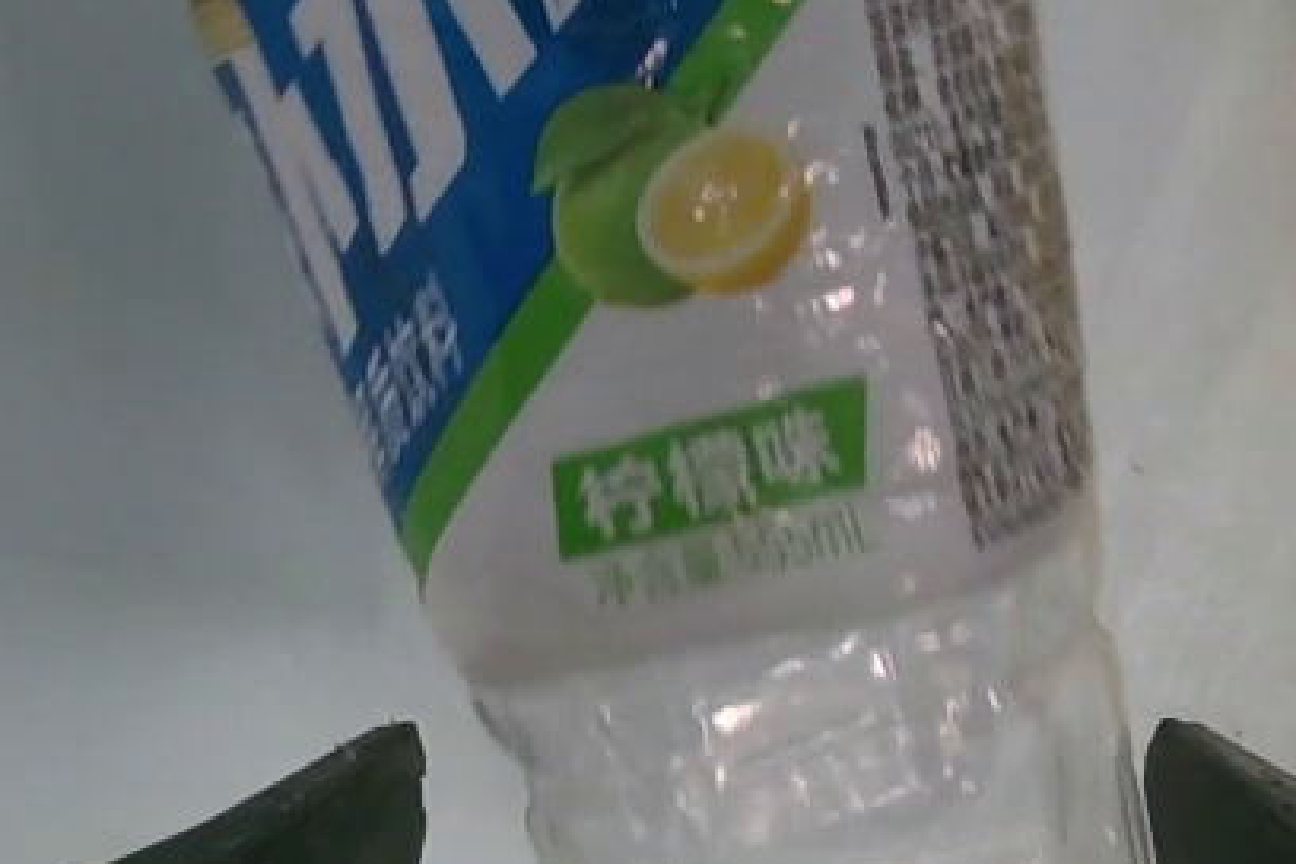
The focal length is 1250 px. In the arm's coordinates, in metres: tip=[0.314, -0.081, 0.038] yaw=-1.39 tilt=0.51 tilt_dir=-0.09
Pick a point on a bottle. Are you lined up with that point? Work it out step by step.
Bottle: at (655, 150)
Spot straight below the gripper: (783, 760)
Offset right in the picture: about -0.014 m
Offset up in the picture: about 0.071 m
Picture right, in the arm's axes = (cos(yaw), sin(yaw)) = (cos(-1.39), sin(-1.39)) = (0.180, -0.984)
Picture up, in the arm's axes = (-sin(yaw), cos(yaw)) = (0.984, 0.180)
Move = offset right * picture right + offset up * picture up = -0.014 * (0.180, -0.984) + 0.071 * (0.984, 0.180) = (0.067, 0.027) m
Goal = tip + move = (0.314, -0.081) + (0.067, 0.027) = (0.381, -0.054) m
Distance to move = sqrt(0.067^2 + 0.027^2) = 0.072 m
Lined up (within 0.02 m)? 0.072 >= 0.02, so no
